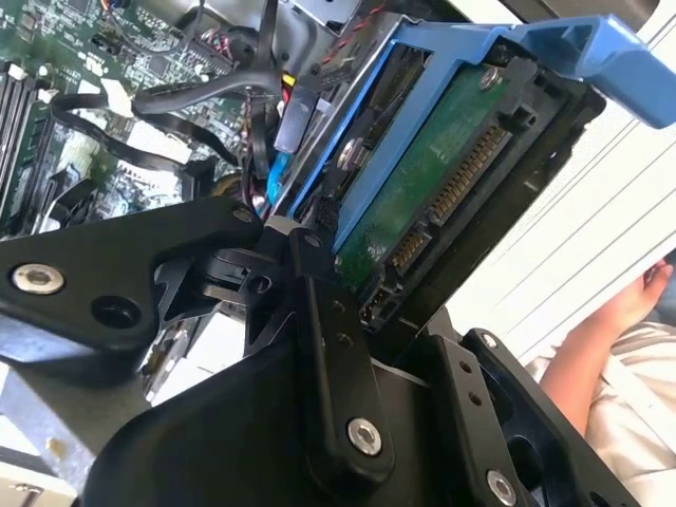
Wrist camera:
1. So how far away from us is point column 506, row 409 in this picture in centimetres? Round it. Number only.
10
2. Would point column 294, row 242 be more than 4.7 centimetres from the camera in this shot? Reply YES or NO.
YES
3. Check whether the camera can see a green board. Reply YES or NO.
YES
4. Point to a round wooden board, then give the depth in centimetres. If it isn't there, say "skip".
skip
